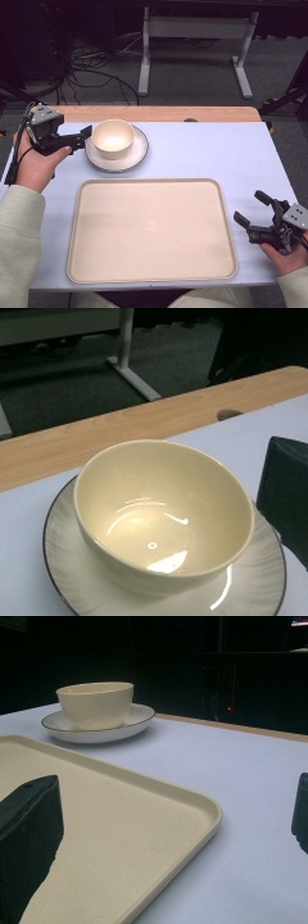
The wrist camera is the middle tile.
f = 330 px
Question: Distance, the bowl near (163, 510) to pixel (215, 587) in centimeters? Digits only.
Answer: 7.6

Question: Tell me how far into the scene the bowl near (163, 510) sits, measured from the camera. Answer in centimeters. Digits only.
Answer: 29.7

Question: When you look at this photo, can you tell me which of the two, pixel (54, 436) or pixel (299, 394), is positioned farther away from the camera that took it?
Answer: pixel (299, 394)

